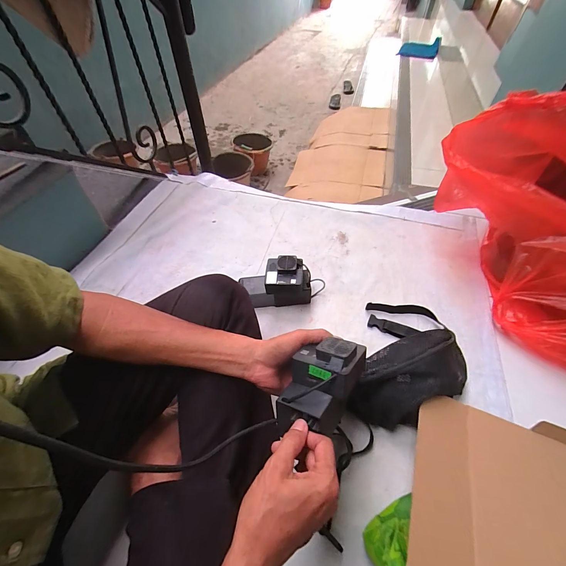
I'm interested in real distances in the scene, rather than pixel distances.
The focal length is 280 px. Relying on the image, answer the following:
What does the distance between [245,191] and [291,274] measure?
1.519 feet

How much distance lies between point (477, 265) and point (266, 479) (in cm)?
72.5

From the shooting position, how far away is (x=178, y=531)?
32.0 centimetres

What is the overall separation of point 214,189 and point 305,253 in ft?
1.344

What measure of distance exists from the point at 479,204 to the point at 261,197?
586 mm

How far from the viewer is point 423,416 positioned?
0.414m

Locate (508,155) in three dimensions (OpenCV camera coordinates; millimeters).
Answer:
(570, -321, 704)

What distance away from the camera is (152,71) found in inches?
36.85

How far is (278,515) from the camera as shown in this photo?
227 mm

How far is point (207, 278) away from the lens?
1.453 ft

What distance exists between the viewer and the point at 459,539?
0.331 m

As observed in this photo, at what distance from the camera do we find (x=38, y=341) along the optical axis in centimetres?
28.5

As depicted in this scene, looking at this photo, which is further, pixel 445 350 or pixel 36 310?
pixel 445 350

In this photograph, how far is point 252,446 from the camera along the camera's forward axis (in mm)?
369

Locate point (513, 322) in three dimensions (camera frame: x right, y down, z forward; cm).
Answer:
(47.5, 8.1, 57.3)

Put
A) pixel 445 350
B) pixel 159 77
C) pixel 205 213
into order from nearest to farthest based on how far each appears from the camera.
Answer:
pixel 445 350
pixel 205 213
pixel 159 77

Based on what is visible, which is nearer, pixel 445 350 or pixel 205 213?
pixel 445 350

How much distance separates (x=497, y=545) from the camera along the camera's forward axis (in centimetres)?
32.8

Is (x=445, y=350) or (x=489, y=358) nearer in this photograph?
(x=445, y=350)

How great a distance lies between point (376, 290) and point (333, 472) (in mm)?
461

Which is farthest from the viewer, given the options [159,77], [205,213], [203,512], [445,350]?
[159,77]

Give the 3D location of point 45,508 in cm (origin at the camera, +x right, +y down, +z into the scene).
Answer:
(-22.5, 21.4, 26.4)

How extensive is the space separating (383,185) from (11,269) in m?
1.722
